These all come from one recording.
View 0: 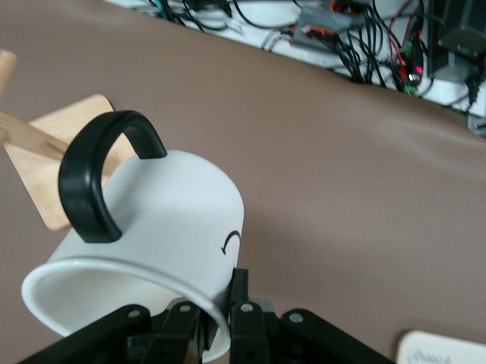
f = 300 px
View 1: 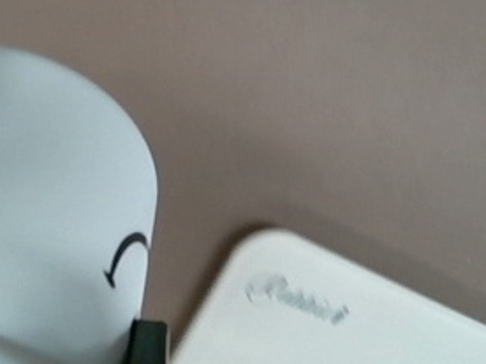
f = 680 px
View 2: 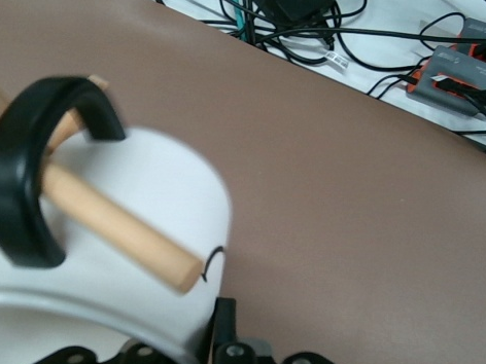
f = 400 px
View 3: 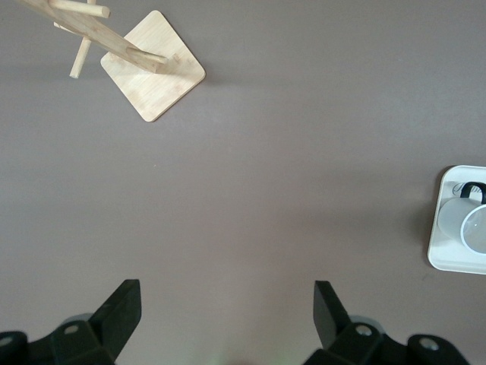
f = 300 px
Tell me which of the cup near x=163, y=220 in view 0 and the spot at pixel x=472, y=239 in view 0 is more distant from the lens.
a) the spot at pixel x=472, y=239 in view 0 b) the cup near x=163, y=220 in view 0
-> a
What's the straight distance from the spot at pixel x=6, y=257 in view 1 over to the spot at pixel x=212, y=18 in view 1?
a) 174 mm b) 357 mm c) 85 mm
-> b
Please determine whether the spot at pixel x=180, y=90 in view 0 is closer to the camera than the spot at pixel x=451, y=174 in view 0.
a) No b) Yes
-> b
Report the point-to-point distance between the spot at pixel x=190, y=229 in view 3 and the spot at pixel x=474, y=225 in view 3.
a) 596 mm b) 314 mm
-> a
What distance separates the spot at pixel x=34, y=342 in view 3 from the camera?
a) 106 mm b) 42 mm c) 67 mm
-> a
